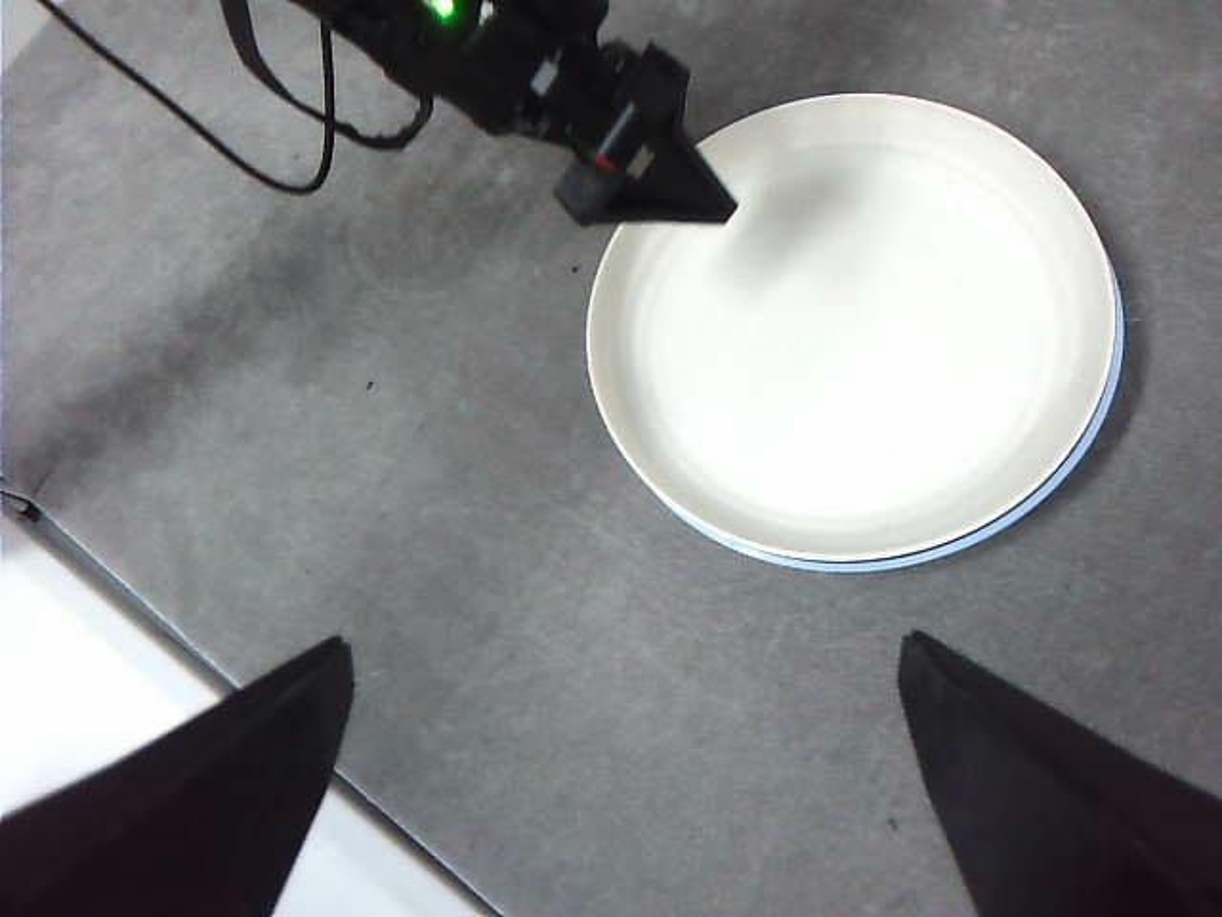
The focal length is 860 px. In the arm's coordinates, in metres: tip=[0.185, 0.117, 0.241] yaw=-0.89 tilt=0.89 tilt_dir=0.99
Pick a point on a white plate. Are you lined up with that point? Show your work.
White plate: pixel (854, 373)
Going straight down, the gripper lands at: (834, 798)
Gap right in the picture ≈ 0.025 m
Gap up in the picture ≈ 0.166 m
Picture right, in the arm's axes = (cos(yaw), sin(yaw)) = (cos(-0.89), sin(-0.89)) = (0.629, -0.777)
Picture up, in the arm's axes = (-sin(yaw), cos(yaw)) = (0.777, 0.629)
Move = gap right · picture right + gap up · picture up = 0.025 · (0.629, -0.777) + 0.166 · (0.777, 0.629) = (0.145, 0.085) m
Target = tip + move = (0.185, 0.117) + (0.145, 0.085) = (0.330, 0.202) m
Distance to move = √(0.145² + 0.085²) = 0.168 m
Lined up (within 0.02 m)? 0.168 ≥ 0.02, so no
